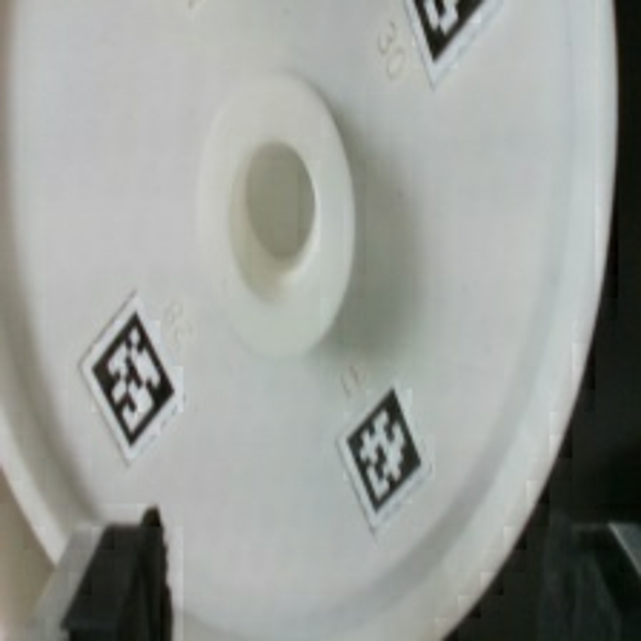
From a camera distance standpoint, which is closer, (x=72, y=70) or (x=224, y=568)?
(x=72, y=70)

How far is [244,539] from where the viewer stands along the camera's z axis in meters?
0.165

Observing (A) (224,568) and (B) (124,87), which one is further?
(A) (224,568)

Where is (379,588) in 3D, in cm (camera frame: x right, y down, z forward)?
(2.0, 5.7, 16.7)

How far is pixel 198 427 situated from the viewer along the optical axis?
0.157m

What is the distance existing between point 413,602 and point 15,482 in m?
0.140

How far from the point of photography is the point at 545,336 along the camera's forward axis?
0.156m

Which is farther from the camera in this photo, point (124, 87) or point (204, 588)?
point (204, 588)

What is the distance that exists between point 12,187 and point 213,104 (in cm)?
6.6

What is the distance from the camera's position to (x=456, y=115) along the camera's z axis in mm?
145

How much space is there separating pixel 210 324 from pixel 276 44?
0.182 feet

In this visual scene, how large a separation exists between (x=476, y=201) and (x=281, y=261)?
6.5cm

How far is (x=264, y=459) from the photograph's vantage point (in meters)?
0.160

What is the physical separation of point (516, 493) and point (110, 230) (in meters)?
0.151

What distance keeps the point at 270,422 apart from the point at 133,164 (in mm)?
65

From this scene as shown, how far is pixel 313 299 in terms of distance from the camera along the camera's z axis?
0.136 m

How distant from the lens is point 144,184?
14.6 cm

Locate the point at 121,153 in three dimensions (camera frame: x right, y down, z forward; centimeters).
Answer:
(-6.5, -2.9, 14.5)

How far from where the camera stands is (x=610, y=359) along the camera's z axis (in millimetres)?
161

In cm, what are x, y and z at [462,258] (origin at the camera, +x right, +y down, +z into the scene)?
(4.6, -1.1, 15.2)

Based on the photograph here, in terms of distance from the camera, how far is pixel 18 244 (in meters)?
0.148
